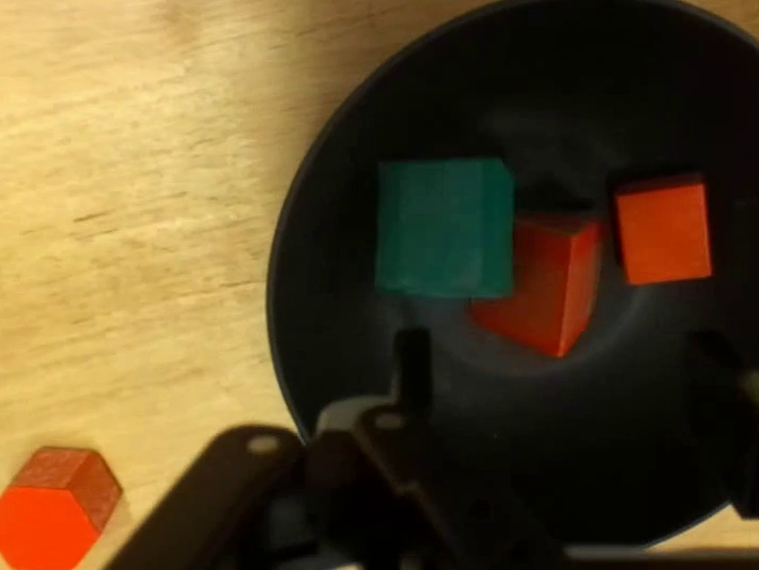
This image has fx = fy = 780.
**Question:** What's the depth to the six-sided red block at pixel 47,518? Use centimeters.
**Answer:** 26.9 cm

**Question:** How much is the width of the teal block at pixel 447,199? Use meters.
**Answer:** 0.042 m

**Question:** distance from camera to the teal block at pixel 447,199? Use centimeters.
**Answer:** 23.4 cm

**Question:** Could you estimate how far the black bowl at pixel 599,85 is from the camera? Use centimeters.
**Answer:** 24.9 cm

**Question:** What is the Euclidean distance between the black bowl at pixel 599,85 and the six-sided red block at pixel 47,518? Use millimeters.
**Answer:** 235 mm

